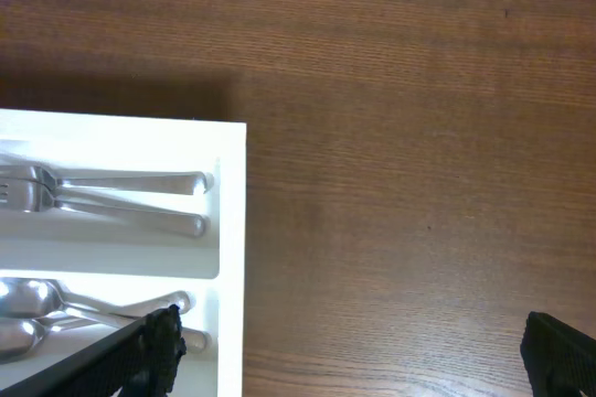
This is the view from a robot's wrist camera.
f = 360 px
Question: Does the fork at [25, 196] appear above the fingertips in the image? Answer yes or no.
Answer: yes

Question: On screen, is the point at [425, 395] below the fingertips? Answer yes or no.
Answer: yes

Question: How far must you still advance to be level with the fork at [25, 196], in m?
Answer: 0.196 meters

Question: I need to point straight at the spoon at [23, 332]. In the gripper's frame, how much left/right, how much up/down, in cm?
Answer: left by 27.9 centimeters, down by 16.0 centimeters

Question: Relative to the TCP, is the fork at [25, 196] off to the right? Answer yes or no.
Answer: no

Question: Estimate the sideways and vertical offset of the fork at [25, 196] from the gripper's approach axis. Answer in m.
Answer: left by 0.272 meters, down by 0.052 meters

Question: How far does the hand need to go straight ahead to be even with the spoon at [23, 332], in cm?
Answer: 15.4 centimeters

